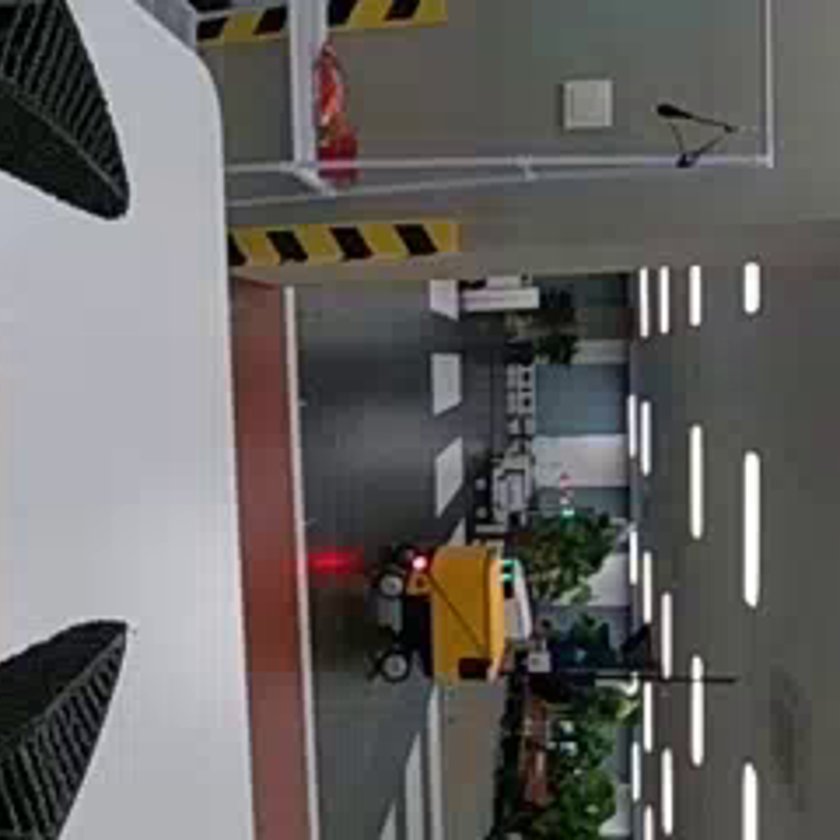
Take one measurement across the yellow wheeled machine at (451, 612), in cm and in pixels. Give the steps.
Actual span ~ 79.3 cm
Endpoints: (451, 547), (451, 684)
Span in pixels = 684 - 547 = 137 px
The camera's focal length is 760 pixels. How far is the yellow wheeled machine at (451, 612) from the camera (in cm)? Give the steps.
Distance from the camera = focal length * actual span / span in pixels = 760 * 79.3 / 137 = 439.9 cm
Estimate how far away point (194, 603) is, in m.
0.527
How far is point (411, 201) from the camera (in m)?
2.094
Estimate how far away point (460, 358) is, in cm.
871.5
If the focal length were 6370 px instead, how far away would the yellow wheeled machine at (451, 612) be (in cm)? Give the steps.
Distance from the camera = focal length * actual span / span in pixels = 6370 * 79.3 / 137 = 3687.2 cm
